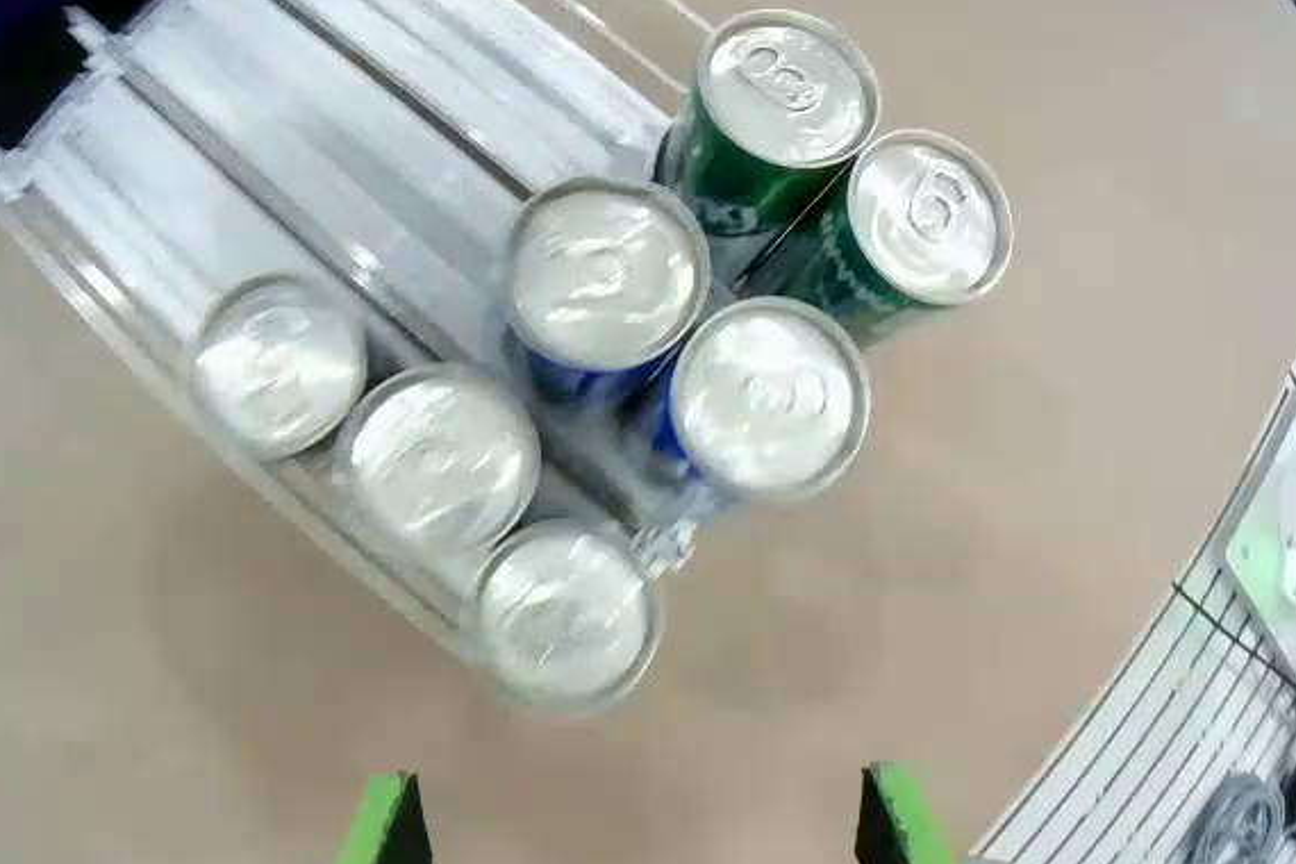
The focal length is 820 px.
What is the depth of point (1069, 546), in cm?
37.1
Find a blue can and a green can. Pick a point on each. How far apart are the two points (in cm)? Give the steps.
Blue can: at (608, 283), depth ≈ 19.7 cm
Green can: at (781, 112), depth ≈ 20.0 cm
Difference across the image ≈ 6.9 cm
Depth difference = 20.0 − 19.7 = 0.3 cm
Total distance = √(difference across the image² + depth difference²) = √(6.9² + 0.3²) = 6.9 cm
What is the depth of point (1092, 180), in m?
0.367
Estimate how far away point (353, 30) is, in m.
0.312
